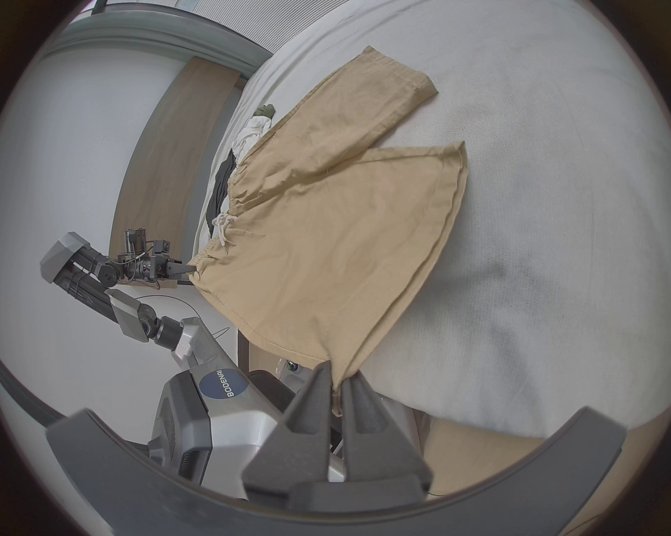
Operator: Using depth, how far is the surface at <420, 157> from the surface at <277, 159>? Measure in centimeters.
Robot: 28.7
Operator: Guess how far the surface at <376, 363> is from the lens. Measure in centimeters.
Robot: 18.6
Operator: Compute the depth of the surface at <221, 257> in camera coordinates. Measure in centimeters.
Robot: 33.7
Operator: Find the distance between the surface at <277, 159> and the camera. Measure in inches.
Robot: 13.0
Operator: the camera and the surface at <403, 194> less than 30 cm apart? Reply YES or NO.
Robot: YES.
